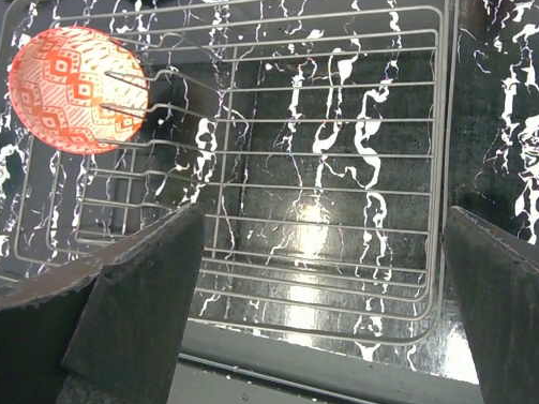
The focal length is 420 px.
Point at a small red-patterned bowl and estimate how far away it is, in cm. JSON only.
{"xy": [59, 81], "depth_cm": 37.1}
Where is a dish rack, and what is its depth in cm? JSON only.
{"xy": [297, 119], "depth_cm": 40.0}
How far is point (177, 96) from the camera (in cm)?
45.2
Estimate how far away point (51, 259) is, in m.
0.478
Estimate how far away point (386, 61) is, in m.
0.381
